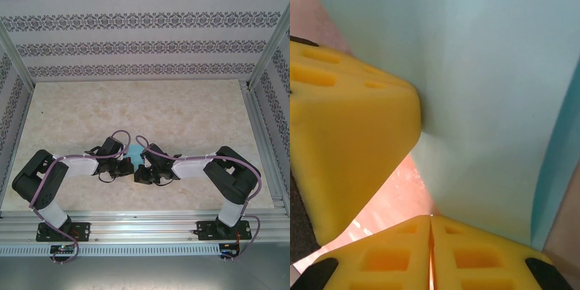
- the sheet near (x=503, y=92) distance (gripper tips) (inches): 2.2
